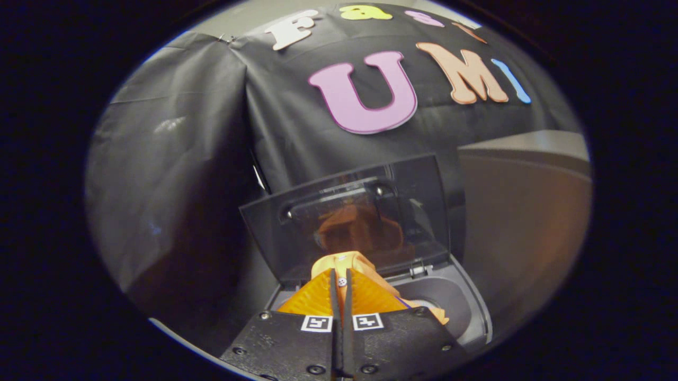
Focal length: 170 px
farther from camera (the lid at <349, 212> vs the point at <261, 126>)	The point at <261, 126>.
the point at <261, 126> to the lid at <349, 212> straight line	41.4 cm.
the point at <318, 82> / the point at <235, 157> distance	35.3 cm.
the point at <304, 101> to the point at <338, 71> dist	15.6 cm.
